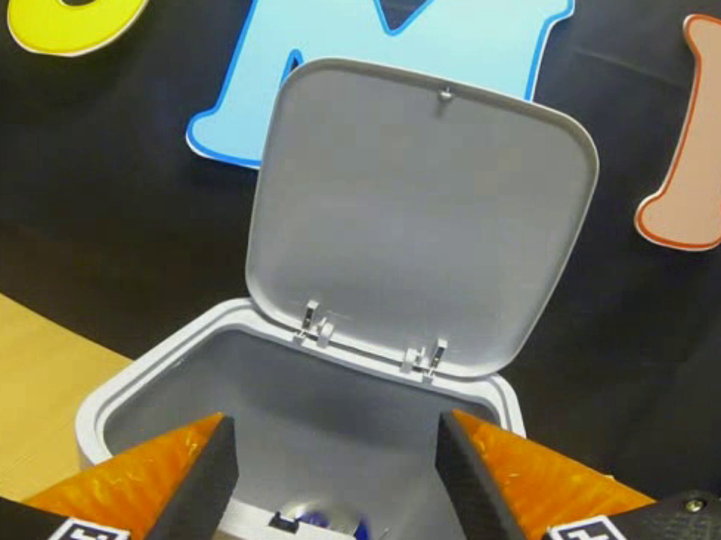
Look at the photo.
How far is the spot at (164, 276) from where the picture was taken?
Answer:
532 millimeters
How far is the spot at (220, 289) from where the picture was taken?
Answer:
524 millimeters
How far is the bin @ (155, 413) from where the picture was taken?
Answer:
227 millimeters
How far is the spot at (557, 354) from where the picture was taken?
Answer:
517 millimeters
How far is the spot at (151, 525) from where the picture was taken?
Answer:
81 millimeters
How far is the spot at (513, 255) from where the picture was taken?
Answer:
263 millimeters
